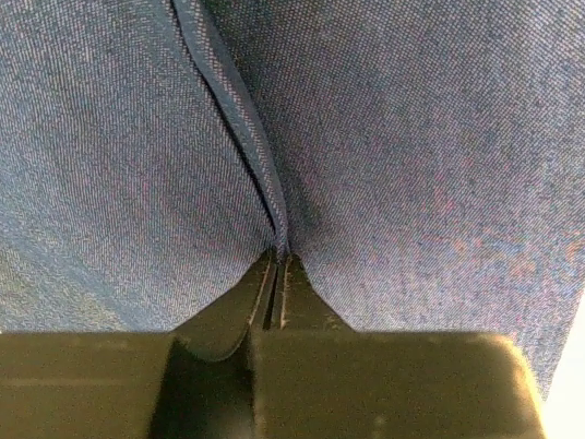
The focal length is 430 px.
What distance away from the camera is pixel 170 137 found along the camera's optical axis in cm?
12.5

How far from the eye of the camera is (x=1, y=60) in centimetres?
11.2

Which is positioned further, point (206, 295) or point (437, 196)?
point (437, 196)

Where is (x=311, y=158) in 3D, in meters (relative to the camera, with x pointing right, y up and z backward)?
(0.006, 0.017, -0.123)

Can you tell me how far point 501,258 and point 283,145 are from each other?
0.08 meters

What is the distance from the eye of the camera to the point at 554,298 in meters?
0.15

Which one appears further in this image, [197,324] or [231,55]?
[231,55]

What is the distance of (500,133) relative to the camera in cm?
11.1

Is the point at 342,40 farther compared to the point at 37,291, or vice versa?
the point at 37,291

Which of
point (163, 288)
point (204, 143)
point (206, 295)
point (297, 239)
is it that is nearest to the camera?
point (206, 295)

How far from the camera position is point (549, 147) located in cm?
11.1

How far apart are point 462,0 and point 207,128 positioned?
2.78 inches

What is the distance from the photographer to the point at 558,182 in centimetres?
11.7

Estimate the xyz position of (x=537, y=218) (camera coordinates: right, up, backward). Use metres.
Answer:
(0.073, 0.000, -0.126)

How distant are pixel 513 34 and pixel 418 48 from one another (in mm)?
21

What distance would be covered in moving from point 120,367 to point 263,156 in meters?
0.08

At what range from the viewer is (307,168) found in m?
0.13

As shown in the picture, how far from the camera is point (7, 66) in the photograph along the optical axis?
0.373 ft

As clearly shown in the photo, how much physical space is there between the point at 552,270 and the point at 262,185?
98mm

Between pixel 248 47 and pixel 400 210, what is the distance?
65mm

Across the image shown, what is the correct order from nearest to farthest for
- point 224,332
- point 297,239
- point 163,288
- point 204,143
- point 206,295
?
point 224,332, point 206,295, point 204,143, point 297,239, point 163,288

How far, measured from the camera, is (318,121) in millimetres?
116

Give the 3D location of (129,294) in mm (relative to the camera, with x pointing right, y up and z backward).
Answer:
(-66, -30, -172)
